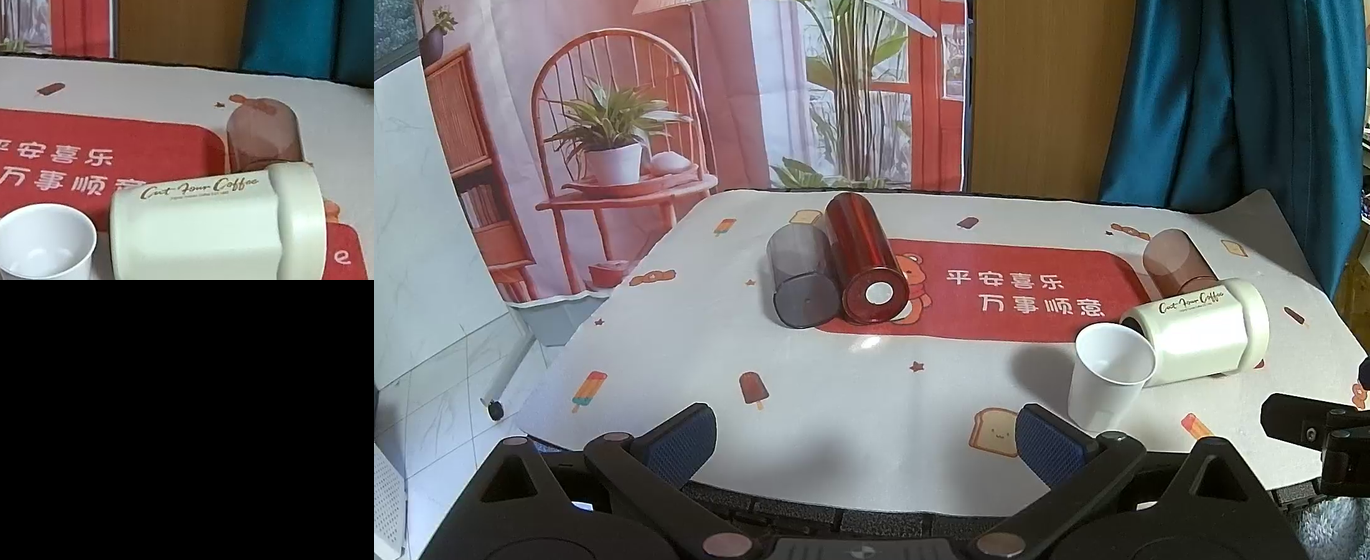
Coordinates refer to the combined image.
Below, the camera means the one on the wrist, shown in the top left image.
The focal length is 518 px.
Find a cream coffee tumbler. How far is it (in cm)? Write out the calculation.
Position in the image: (215, 230)
Endpoints: (109, 228), (325, 228)
Size in pixels = 325 - 109 = 216 px
True size ~ 13.4 cm
Distance = focal length * true size / size in pixels = 518 * 13.4 / 216 = 32.1 cm
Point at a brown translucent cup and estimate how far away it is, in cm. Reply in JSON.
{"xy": [264, 134], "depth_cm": 43.0}
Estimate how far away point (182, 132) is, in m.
0.53
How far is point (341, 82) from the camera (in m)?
0.63
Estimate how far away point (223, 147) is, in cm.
50.4
